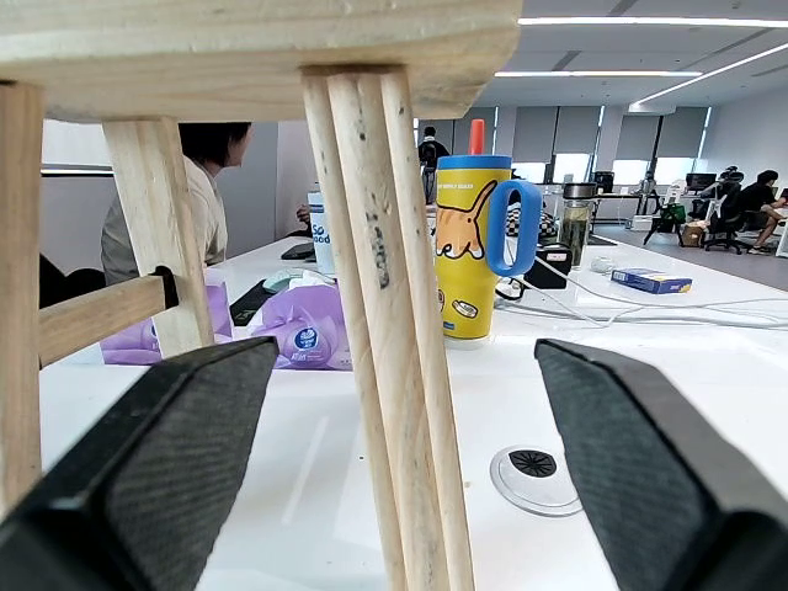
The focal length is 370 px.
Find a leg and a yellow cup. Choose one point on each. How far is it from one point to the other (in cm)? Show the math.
Leg: at (143, 147), depth ≈ 21.6 cm
Yellow cup: at (474, 185), depth ≈ 40.0 cm
Gap in the image plane ≈ 23.3 cm
Depth gap = 40.0 − 21.6 = 18.4 cm
Straight-line distance = √(gap in the image plane² + depth gap²) = √(23.3² + 18.4²) = 29.7 cm
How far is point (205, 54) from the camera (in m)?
0.113
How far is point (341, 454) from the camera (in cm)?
25.5
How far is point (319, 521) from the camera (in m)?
0.205
